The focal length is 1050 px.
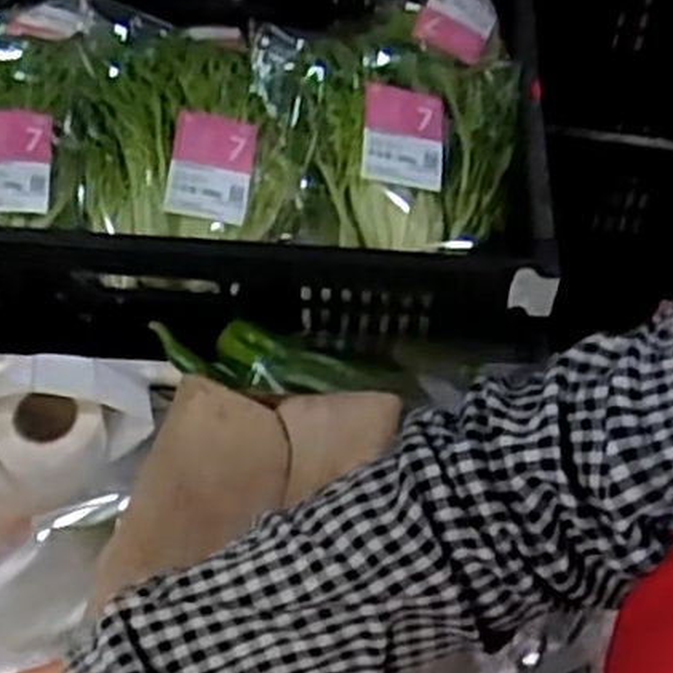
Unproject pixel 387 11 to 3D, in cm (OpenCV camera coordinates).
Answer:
(4.3, -27.6, 90.6)

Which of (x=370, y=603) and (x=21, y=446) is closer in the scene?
(x=370, y=603)

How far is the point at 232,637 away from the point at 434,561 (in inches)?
3.40

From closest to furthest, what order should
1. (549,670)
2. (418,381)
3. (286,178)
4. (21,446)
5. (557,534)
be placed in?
(557,534) < (549,670) < (21,446) < (418,381) < (286,178)

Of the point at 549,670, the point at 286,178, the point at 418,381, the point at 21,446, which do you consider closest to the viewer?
the point at 549,670

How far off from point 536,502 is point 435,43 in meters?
0.564

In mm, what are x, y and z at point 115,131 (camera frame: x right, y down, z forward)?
(-168, -156, 801)

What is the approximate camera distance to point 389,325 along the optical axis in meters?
0.800

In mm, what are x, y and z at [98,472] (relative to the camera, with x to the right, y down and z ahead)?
(-160, 91, 698)

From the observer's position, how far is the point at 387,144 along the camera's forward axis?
0.756m

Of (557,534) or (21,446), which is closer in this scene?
(557,534)

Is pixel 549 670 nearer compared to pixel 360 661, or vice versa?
pixel 360 661

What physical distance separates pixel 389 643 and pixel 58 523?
33.5 cm

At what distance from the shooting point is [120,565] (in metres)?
0.647

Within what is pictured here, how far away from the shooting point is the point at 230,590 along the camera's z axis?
16.85 inches

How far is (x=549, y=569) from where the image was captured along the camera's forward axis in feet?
1.375

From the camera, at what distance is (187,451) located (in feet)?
2.209

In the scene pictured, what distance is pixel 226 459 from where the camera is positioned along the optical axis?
26.71 inches

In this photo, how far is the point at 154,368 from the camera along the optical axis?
2.545 feet

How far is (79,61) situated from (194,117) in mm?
110

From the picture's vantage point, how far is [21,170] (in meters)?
0.788

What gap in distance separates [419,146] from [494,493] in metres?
0.402

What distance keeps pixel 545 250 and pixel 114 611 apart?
1.409 feet
